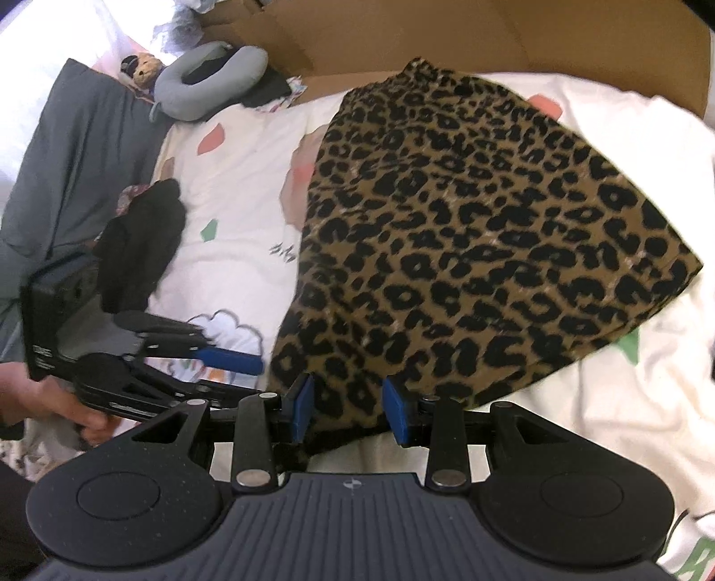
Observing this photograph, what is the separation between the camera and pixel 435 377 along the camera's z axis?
0.661 feet

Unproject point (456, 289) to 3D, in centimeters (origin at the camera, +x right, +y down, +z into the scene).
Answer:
(6.8, -1.0, 22.0)

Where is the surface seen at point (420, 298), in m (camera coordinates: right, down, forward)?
(0.045, -0.004, 0.230)

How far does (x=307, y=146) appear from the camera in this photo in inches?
16.92

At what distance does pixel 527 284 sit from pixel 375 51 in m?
0.527

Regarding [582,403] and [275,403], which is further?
[582,403]

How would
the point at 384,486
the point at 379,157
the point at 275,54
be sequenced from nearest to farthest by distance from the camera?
1. the point at 384,486
2. the point at 379,157
3. the point at 275,54

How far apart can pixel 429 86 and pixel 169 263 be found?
48.4 cm

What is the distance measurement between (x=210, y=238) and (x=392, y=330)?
361 mm

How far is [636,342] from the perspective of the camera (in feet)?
0.494

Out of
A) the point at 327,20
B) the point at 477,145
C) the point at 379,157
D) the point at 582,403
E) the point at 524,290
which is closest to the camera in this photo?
the point at 582,403

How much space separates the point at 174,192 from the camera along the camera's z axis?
1.862 ft

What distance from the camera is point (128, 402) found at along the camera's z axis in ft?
0.447

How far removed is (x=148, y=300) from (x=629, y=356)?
0.619m

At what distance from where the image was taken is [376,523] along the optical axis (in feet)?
0.152

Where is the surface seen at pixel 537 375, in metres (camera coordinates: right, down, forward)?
(0.107, 0.042, 0.172)

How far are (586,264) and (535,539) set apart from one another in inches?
7.81

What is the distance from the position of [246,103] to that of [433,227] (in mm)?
577

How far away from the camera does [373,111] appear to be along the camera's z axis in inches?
13.17

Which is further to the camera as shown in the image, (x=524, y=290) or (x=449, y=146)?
(x=449, y=146)

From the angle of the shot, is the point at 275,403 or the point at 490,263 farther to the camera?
the point at 490,263

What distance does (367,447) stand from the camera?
0.649ft

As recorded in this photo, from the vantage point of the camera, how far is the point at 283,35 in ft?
1.774
